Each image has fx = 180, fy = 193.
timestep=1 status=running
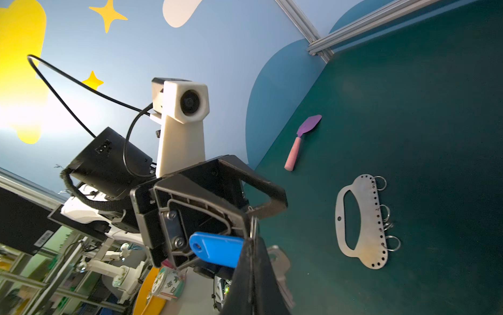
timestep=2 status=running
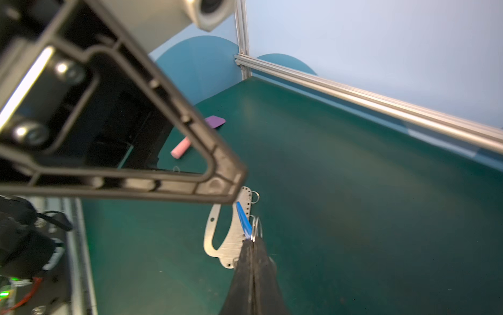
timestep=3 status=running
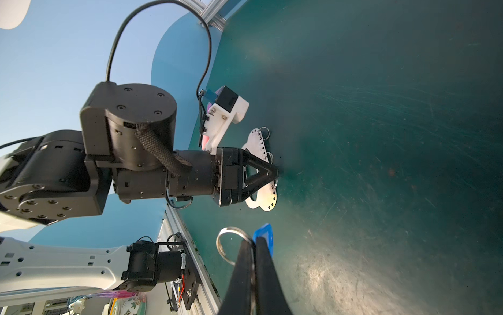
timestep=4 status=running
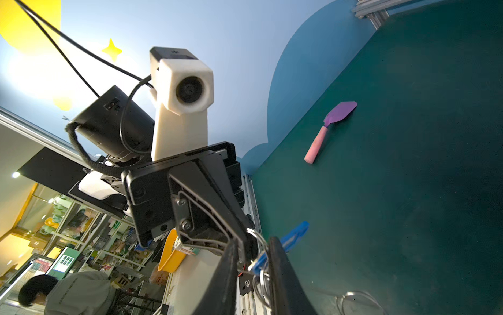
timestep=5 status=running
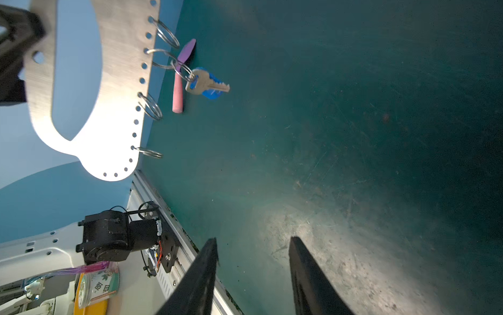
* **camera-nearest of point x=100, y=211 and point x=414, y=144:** point x=414, y=144
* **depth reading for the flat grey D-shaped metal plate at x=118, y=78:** 13.1 centimeters
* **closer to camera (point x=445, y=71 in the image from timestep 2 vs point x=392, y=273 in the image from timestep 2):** point x=392, y=273 in the image from timestep 2
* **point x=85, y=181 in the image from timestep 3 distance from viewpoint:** 17.6 centimeters
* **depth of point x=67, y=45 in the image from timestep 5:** 47.1 centimeters
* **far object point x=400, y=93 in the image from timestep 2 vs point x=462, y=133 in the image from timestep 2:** point x=400, y=93 in the image from timestep 2
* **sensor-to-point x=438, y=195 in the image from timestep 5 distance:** 14.8 centimeters
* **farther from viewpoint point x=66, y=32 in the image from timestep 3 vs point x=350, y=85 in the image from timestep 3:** point x=66, y=32 in the image from timestep 3
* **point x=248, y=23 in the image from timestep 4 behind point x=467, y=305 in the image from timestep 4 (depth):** 34.7 centimeters
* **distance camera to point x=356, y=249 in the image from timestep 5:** 18.4 centimeters
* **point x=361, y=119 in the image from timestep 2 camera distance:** 53.9 centimeters
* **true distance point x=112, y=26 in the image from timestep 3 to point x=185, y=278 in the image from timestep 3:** 73.3 centimeters
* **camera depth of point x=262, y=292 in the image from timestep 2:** 6.5 centimeters
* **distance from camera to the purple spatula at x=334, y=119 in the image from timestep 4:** 49.1 centimeters
